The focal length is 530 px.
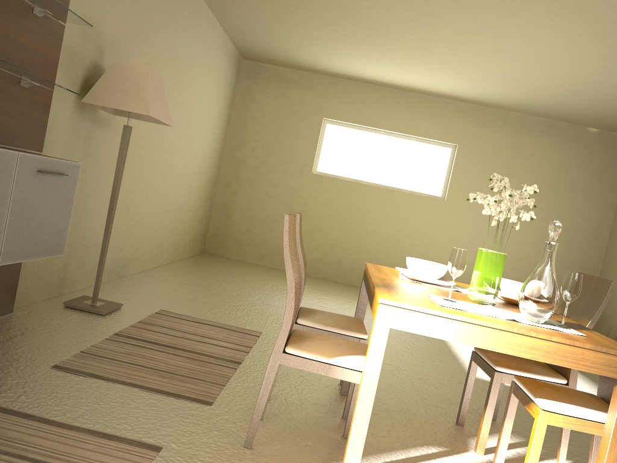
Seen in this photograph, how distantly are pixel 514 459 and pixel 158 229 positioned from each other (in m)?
4.35

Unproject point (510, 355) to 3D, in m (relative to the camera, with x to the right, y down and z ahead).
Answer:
(1.11, 0.69, 2.95)

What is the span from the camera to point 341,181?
8012 millimetres

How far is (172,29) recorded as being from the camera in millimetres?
5122

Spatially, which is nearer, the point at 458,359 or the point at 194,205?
the point at 458,359

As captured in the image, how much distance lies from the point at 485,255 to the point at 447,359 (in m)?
2.41

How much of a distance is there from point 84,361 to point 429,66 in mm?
5192

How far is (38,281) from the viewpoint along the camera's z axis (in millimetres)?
3717

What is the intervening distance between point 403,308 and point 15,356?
2037 millimetres

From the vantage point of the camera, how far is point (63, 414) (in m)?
2.25

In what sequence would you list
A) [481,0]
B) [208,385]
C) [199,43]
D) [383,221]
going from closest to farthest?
[208,385], [481,0], [199,43], [383,221]

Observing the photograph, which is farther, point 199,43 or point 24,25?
point 199,43

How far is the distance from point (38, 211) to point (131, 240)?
240 cm

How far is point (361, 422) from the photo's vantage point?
202 cm

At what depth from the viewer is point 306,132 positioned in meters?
8.02

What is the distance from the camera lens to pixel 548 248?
7.20 feet

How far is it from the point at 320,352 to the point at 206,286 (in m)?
3.60

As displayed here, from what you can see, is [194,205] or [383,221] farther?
[383,221]

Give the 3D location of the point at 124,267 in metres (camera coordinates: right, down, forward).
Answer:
(-1.79, 0.35, 5.19)

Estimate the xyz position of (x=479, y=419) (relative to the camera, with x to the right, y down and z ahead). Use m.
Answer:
(1.06, 1.16, 3.29)

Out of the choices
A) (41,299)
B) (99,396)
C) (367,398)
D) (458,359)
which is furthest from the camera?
(458,359)

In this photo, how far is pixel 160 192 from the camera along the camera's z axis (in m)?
5.74

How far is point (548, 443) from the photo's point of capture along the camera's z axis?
3.12 metres
